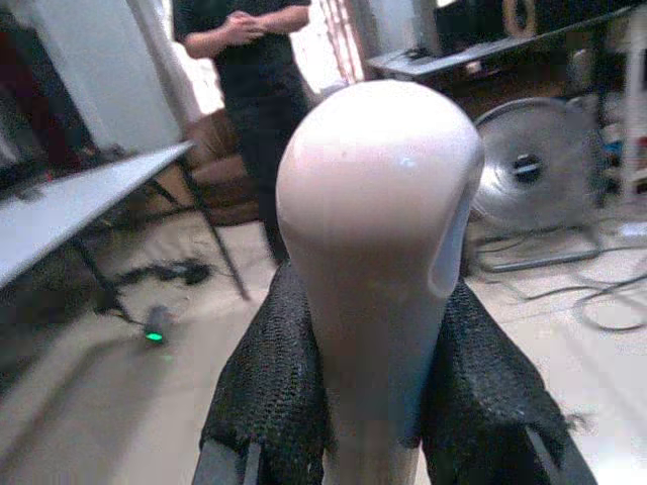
Does the spot at pixel 626,98 fall at a range of less than 260 cm from the camera?
Yes
For my depth test, please say which of the spot at pixel 615,424 and the spot at pixel 359,402 is the farther object.
The spot at pixel 615,424
Find the distance between the spot at pixel 427,379 and the spot at pixel 626,98.
About 156.5 cm
If I drew a straight line from the spot at pixel 359,402 to the spot at pixel 336,428, how long would it be?
About 1.2 cm
What is the depth value of the spot at pixel 388,425?
About 7.0 cm
Find the distance between the spot at pixel 431,316 and the spot at pixel 615,424.
About 100.5 cm
If I'm looking through this camera, how far away is the spot at pixel 427,379?
About 6.6 cm
Camera distance of the spot at pixel 431,316?
About 5.6 cm
